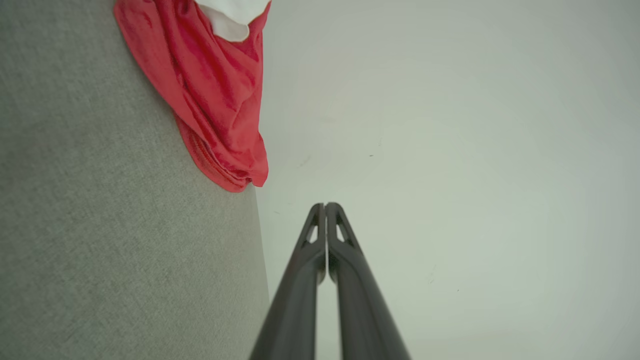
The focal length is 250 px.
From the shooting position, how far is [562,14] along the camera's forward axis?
0.423 m

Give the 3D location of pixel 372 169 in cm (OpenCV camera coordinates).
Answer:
(13.3, -1.0, 60.0)

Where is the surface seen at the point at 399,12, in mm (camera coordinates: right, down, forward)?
(153, -300, 451)

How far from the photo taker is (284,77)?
1.684 ft

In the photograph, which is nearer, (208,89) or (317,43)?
(208,89)

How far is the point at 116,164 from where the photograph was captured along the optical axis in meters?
0.137

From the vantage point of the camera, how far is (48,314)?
0.340 feet

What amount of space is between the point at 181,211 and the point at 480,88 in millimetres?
575

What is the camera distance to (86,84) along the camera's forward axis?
0.389ft

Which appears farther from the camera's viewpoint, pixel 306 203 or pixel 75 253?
pixel 306 203

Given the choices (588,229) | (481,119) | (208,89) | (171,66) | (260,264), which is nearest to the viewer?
(171,66)

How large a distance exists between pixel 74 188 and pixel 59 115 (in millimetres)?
35

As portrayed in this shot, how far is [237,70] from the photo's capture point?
0.210 meters

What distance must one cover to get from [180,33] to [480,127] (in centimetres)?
58.3

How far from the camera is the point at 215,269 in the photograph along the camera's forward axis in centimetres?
25.2

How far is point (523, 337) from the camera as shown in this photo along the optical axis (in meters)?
0.847

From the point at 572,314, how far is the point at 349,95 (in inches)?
41.39

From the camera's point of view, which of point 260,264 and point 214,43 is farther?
point 260,264

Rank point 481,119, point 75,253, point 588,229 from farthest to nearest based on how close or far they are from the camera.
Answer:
point 588,229 > point 481,119 > point 75,253

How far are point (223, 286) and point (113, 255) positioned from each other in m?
0.155

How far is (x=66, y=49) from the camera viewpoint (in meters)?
0.108

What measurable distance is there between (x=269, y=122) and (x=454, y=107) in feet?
1.323

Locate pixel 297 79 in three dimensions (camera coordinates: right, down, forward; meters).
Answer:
(-0.041, -0.196, 0.514)
